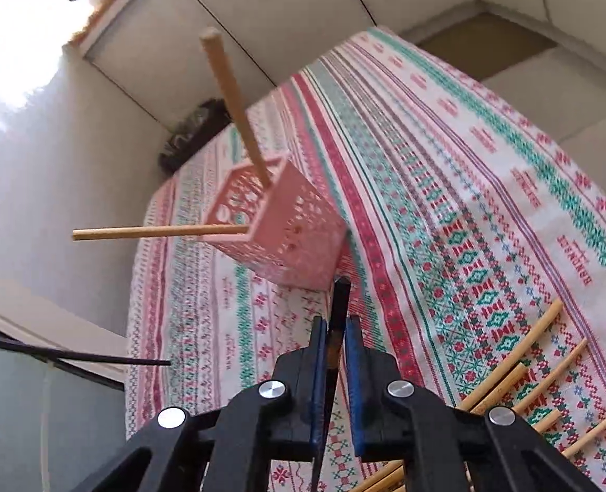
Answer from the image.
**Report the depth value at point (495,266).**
195 mm

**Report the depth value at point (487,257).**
202 mm

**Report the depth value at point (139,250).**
555 mm

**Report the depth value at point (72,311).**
481 mm

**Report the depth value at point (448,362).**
185 mm

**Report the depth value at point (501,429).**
55 mm

